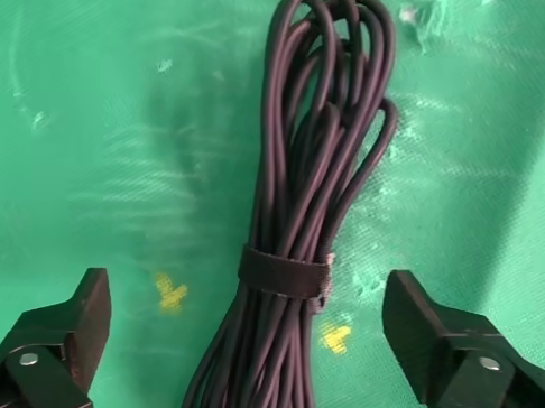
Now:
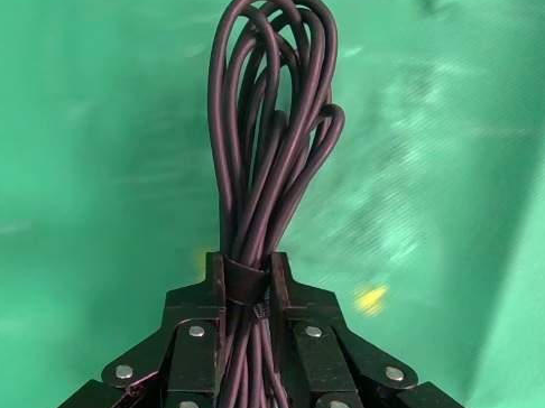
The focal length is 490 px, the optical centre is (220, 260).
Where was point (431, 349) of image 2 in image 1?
[396, 391]
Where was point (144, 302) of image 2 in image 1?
hidden
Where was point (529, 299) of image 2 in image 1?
hidden
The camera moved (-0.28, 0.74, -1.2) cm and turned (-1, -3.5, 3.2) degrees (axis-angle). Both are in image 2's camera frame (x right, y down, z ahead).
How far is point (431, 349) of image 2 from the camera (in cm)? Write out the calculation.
Match in image 1: (396, 391)
Lens distortion: small
Corrected for the turn = (396, 391) rotated by (1, 3.5, -3.2) degrees = (437, 374)
Shift in y = 374 - 349 = 25 px
Pixels from centre = 374 - 260 = 114 px
Depth = (focal length * move down - pixels from centre * move ahead) / shift = (490 * 0.74 - 114 * (-1.2)) / 25 = (362.6 - (-136.8)) / 25 = 499.4 / 25 = 20.0 cm
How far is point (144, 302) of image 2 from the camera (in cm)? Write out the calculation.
Match in image 1: hidden, so can't triangulate
Depth ≈ 20.2 cm
